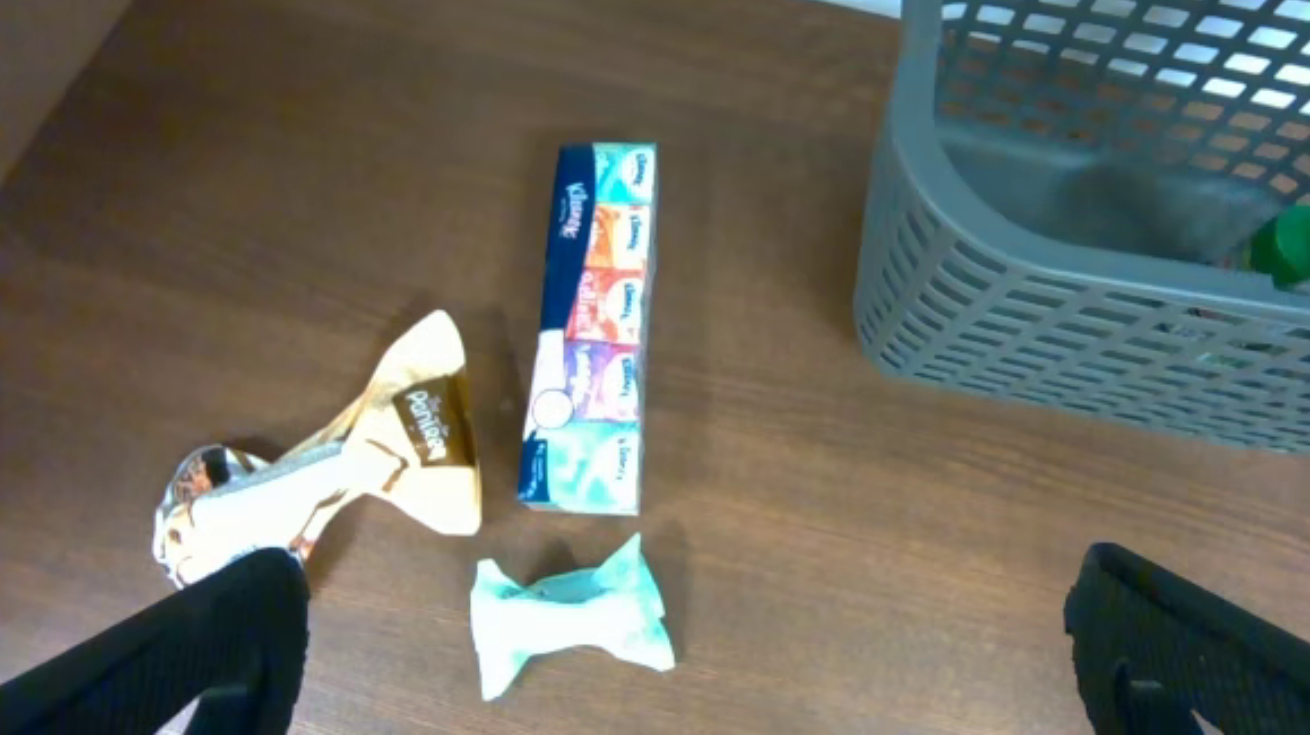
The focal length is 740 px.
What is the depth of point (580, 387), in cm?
47.5
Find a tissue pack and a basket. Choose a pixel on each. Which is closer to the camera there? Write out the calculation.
Tissue pack: pixel (584, 410), depth ≈ 47.0 cm
Basket: pixel (1166, 78), depth ≈ 53.9 cm
Compare the depths: 47.0 < 53.9
Closer to the camera: tissue pack
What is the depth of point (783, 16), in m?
0.685
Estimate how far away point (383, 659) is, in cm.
46.1
